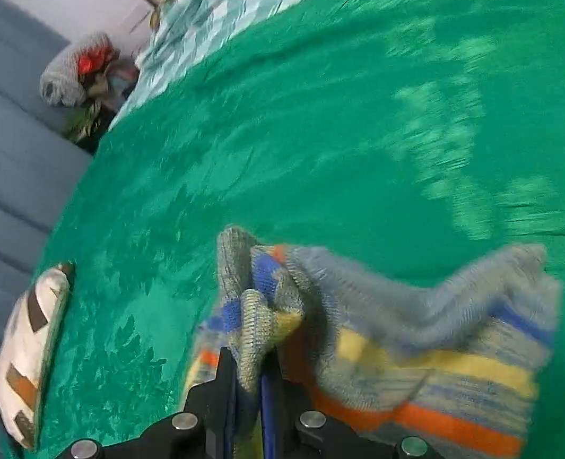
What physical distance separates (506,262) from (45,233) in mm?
1978

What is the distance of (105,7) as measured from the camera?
4.758ft

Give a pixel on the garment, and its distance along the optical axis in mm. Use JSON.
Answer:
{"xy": [425, 359], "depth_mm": 140}

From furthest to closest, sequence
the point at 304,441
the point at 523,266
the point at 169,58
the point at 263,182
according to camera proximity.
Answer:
the point at 169,58 → the point at 263,182 → the point at 523,266 → the point at 304,441

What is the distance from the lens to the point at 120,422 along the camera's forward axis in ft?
0.872

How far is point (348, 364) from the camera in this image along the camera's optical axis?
13.5 centimetres

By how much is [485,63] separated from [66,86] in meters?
2.110

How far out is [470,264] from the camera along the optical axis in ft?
0.536

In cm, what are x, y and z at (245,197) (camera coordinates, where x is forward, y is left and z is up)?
(31.9, 3.5, 3.2)

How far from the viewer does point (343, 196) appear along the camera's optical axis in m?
0.246

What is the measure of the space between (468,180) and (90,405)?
1.495 ft

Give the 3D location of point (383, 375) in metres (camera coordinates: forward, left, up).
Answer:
(0.143, -0.051, -0.069)

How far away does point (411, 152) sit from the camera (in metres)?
0.228

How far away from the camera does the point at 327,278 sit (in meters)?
0.141

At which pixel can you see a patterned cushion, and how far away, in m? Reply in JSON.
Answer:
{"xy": [30, 353], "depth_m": 0.429}

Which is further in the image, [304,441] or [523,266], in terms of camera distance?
[523,266]

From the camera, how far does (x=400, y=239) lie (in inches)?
7.87

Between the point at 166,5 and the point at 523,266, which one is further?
the point at 166,5

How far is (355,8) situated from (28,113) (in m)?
1.866
